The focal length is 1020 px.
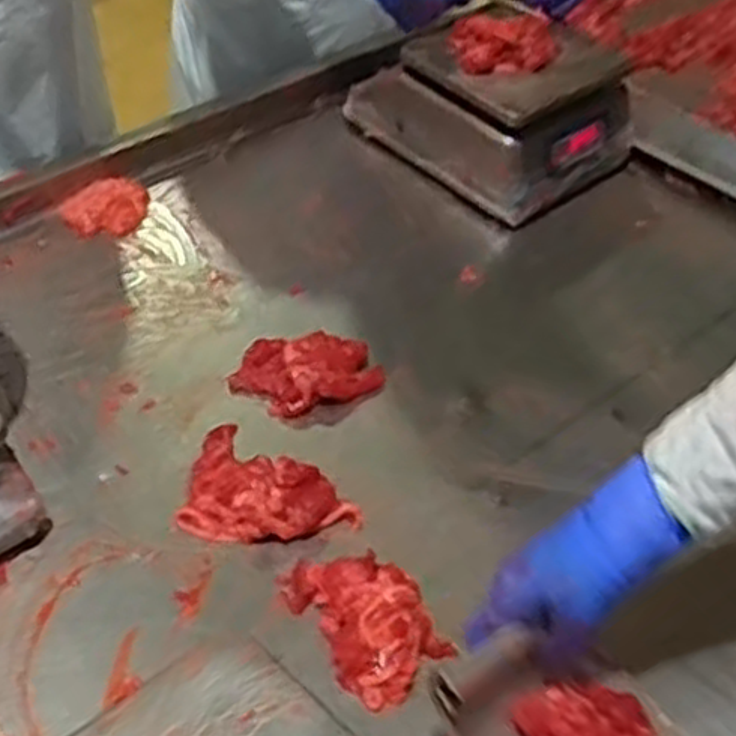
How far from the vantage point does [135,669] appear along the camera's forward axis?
2.479 ft

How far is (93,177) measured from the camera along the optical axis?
1.188 m

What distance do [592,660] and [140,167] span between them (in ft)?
2.534

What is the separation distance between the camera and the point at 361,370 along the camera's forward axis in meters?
1.012

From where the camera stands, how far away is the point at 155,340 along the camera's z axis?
1.019 metres

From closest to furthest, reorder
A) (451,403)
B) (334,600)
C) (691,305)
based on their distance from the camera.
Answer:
(334,600)
(451,403)
(691,305)

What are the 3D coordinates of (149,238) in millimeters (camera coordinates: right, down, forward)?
(-242, -142, 1132)

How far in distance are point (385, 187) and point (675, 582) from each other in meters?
0.577

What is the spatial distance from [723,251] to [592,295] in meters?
0.158

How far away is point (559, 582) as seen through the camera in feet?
2.219

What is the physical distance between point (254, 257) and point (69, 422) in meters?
0.303

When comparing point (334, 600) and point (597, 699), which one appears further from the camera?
point (334, 600)

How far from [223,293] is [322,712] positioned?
57.9 centimetres

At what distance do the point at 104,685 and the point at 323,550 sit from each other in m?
0.211

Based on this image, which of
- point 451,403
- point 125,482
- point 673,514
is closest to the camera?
point 673,514

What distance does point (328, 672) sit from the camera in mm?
771

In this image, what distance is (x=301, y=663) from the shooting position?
779 millimetres

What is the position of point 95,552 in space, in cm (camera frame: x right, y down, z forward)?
(-22.8, 15.3, 82.9)

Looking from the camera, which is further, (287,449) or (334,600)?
(287,449)

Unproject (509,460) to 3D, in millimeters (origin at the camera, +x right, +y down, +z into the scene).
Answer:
(127, 85, 941)

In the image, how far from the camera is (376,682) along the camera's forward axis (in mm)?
741

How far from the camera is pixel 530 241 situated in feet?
3.899

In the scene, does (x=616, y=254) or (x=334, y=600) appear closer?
(x=334, y=600)
